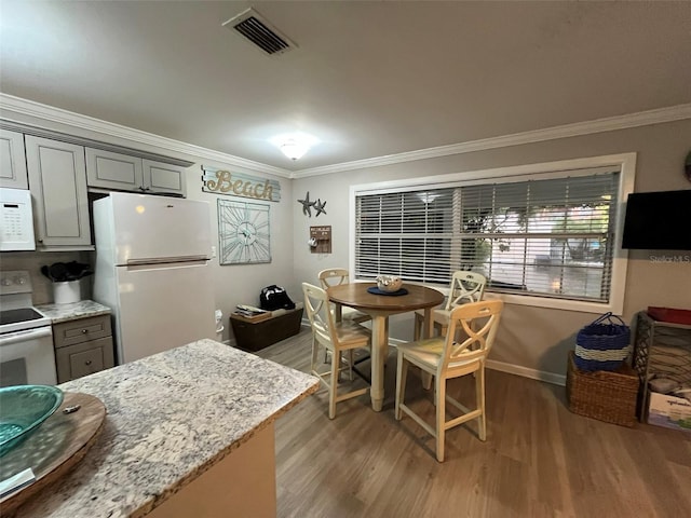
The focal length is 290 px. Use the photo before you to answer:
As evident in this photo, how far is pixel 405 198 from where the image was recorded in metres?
3.53

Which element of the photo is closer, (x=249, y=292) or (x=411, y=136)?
(x=411, y=136)

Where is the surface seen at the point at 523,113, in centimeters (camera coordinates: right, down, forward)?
(140, -114, 224)

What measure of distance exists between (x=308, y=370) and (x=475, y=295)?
1.86m

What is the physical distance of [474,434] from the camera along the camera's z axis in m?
2.04

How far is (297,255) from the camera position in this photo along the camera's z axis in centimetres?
441

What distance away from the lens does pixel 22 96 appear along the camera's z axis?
1.96 m

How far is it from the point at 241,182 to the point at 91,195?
1.51 metres

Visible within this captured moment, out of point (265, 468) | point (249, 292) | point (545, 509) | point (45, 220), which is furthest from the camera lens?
point (249, 292)

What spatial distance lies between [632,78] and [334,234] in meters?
3.07

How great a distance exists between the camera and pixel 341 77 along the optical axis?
1727mm

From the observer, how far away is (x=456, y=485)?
1.63 m

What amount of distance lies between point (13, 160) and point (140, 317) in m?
1.35

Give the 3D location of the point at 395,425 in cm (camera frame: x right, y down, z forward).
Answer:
(38, 125, 213)

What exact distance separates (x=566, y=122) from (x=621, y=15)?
134 cm

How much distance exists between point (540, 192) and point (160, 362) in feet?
10.6

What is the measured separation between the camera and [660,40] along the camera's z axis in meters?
1.40

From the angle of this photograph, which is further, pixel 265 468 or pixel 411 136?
pixel 411 136

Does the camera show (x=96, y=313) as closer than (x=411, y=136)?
Yes

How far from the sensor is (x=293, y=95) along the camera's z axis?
194cm

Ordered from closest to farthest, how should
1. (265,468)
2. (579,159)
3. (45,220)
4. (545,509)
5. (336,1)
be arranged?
(265,468)
(336,1)
(545,509)
(45,220)
(579,159)

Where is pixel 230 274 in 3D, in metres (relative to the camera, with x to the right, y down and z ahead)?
(-1.44, 0.20, 3.58)

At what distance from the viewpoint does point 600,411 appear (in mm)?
2160
